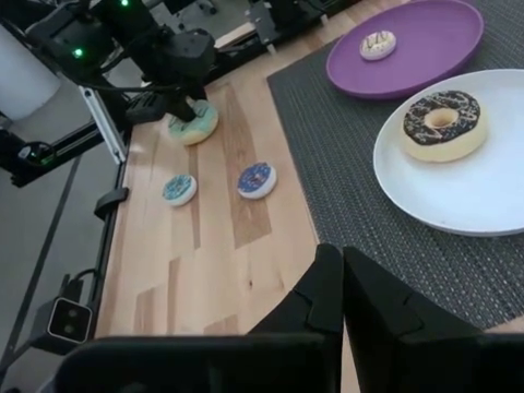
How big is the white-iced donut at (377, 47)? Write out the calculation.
Actual size: about 4.8 cm
Edge pixels: (360, 45), (395, 45)
Apparent size = 395 - 360 = 35 px
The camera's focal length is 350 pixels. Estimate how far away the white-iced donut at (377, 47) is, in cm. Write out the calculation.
Distance from the camera = focal length * actual size / apparent size = 350 * 4.8 / 35 = 48.0 cm
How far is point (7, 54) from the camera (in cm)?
295.1
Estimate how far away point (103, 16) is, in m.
0.418
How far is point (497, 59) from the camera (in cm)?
40.4
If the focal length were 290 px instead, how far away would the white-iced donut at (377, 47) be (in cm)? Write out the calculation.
Distance from the camera = focal length * actual size / apparent size = 290 * 4.8 / 35 = 39.8 cm
